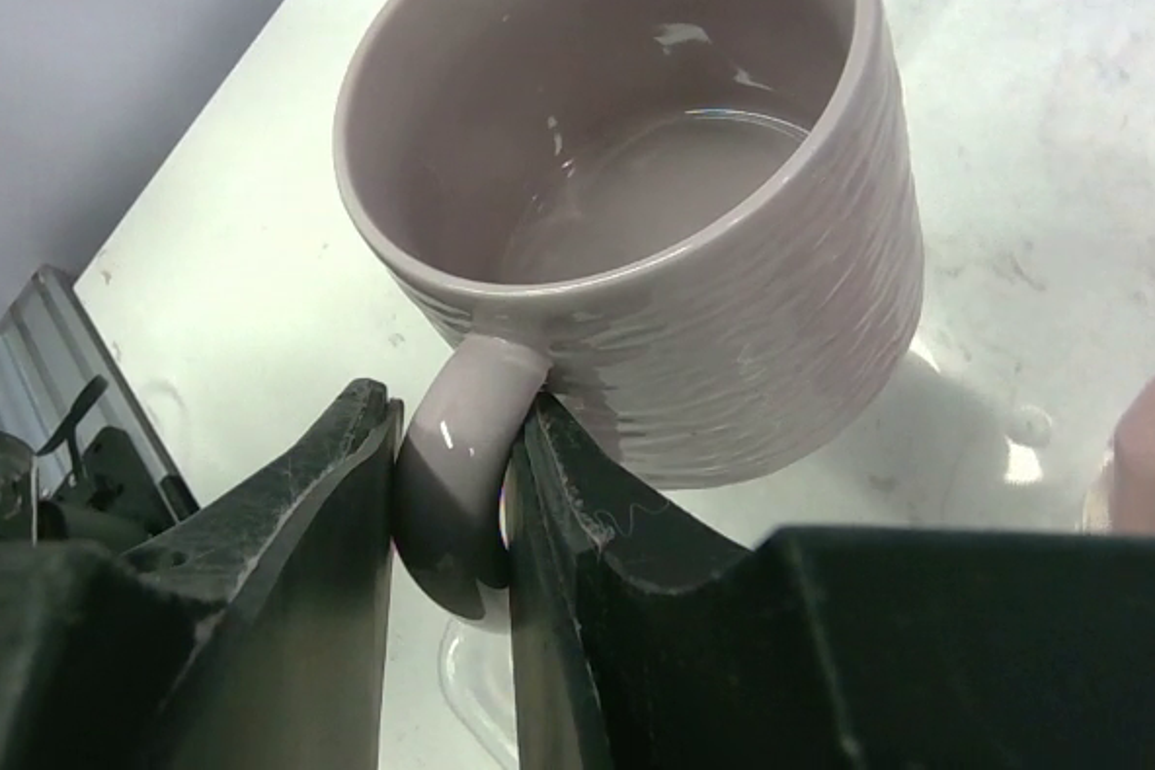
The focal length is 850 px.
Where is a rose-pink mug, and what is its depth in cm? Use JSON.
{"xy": [627, 164], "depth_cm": 18.9}
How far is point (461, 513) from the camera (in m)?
0.118
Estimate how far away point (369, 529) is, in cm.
10.7
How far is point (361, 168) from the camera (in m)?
0.152
